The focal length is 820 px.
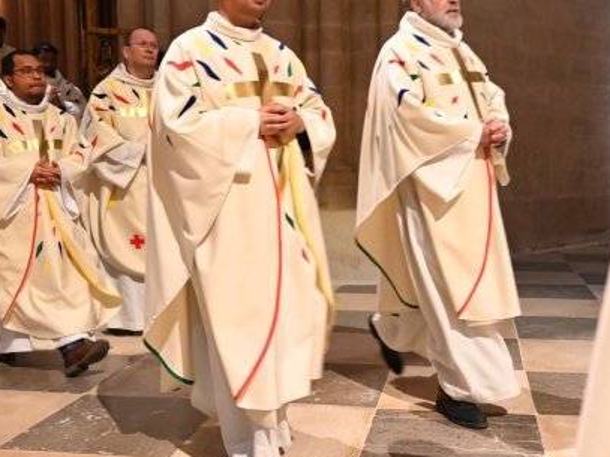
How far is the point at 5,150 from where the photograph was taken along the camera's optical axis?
4.63 meters

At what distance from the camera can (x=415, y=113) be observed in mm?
3397

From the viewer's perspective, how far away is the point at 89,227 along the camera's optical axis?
5.67 meters

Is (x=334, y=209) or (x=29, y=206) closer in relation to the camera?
(x=29, y=206)

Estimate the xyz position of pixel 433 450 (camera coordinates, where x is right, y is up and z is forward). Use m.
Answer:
(0.48, -0.83, 3.07)

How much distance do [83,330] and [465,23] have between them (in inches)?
199

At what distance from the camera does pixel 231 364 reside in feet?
8.90

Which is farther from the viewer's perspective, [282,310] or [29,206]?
[29,206]

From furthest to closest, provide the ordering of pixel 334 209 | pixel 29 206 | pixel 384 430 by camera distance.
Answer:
pixel 334 209, pixel 29 206, pixel 384 430

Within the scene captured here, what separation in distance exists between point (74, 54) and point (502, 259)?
8.99 m

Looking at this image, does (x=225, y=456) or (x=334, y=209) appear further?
(x=334, y=209)

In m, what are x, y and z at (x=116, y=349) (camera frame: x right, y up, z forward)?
(-1.13, -0.73, 5.07)

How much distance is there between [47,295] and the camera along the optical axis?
4498 millimetres

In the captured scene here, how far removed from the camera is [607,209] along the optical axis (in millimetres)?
9827

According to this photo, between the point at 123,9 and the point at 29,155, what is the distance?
3.00 meters

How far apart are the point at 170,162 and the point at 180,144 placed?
9 centimetres

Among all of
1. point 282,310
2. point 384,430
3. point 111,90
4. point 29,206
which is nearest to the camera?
point 282,310

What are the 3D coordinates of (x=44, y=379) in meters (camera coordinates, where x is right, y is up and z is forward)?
(-1.35, -0.79, 4.39)

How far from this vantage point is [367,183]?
3682 millimetres

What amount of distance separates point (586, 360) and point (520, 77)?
4.85 m

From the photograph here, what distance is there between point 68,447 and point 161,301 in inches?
31.6

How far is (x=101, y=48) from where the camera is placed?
8324mm

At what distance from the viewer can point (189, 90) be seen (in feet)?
9.52
